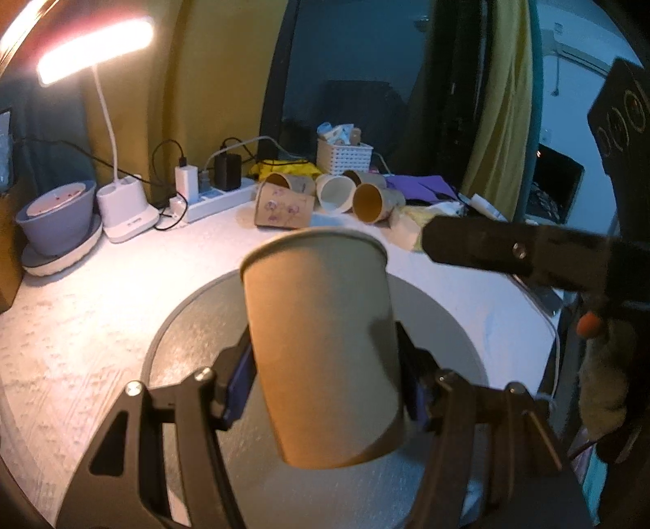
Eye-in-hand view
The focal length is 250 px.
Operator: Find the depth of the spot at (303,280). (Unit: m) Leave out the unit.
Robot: 0.080
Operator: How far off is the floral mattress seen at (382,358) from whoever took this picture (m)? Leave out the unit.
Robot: Not in frame
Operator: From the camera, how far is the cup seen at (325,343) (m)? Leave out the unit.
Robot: 0.074
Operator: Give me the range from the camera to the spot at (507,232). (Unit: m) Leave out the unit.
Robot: 0.066
